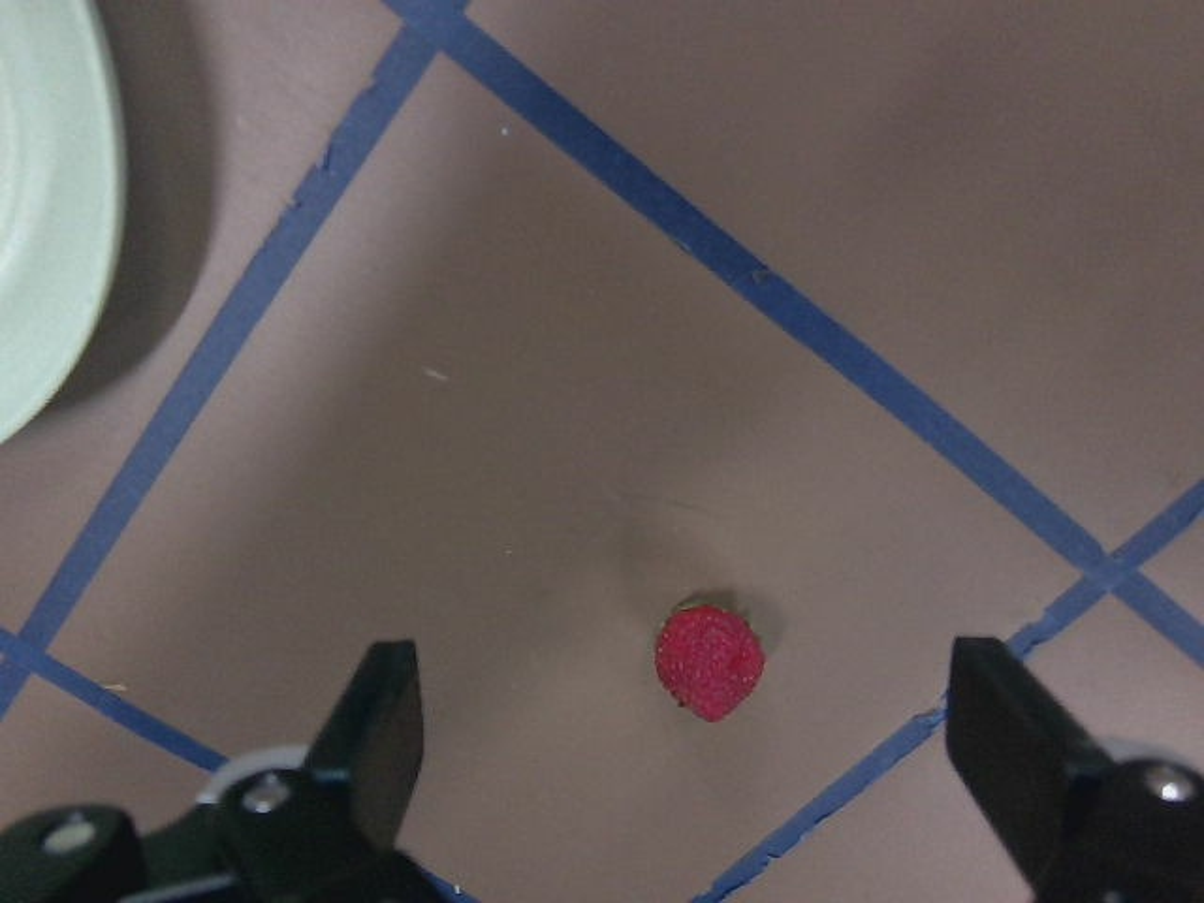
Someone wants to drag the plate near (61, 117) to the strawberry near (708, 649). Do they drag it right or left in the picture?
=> right
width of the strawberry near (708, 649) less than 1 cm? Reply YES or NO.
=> NO
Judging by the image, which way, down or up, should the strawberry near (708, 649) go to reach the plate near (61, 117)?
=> up
